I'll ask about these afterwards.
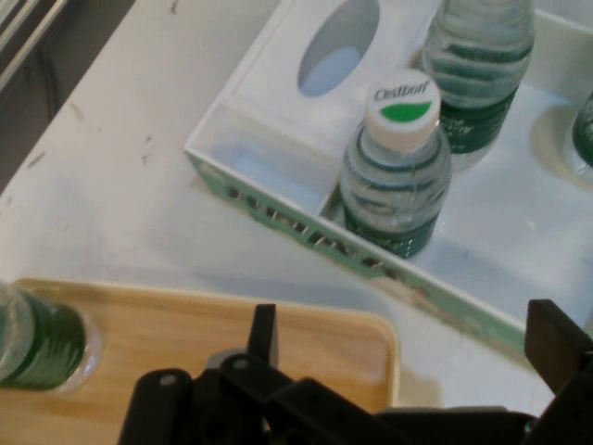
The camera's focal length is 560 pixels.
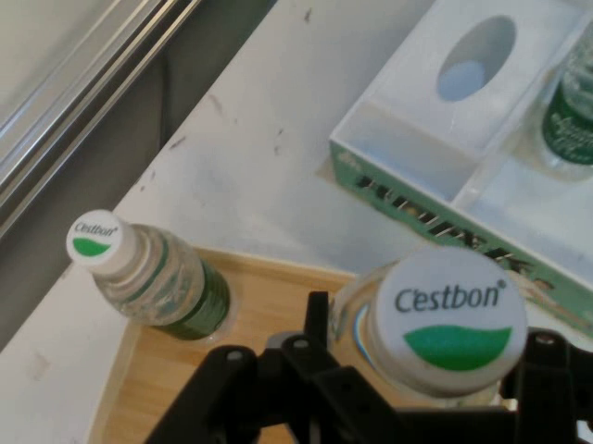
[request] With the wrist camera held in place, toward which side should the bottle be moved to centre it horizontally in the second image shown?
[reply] right
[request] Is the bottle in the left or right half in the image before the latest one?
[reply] right
